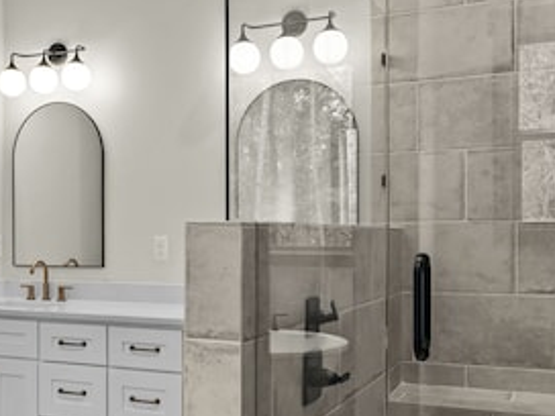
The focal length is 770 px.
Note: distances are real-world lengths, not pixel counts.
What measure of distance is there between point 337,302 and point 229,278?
34 cm

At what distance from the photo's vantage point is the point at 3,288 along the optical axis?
3988 mm

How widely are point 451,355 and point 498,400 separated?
0.44 ft

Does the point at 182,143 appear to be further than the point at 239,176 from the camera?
Yes

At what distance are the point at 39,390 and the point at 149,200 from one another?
103 centimetres

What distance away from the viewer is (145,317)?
3.13m

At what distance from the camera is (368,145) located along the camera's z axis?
1.84 meters

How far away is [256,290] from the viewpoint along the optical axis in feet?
4.91

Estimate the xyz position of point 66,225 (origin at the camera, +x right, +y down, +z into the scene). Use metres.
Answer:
(-1.08, 0.09, 3.88)

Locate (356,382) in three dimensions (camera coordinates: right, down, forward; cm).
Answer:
(17, 38, 173)

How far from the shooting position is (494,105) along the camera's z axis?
1.75 meters

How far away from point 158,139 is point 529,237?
7.64 feet

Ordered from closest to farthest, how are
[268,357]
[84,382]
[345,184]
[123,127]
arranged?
[268,357] < [345,184] < [84,382] < [123,127]

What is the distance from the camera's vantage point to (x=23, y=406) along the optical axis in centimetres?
331

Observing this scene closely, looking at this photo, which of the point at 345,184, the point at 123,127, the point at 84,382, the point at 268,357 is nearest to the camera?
the point at 268,357

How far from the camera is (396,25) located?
5.98ft

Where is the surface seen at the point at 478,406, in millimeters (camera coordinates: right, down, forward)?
(436, 437, 1751)

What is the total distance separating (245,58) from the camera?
195cm

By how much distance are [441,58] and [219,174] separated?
1.92 metres

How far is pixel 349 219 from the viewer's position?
1778mm

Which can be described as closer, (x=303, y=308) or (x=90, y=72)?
(x=303, y=308)

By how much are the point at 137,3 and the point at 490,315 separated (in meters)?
2.64
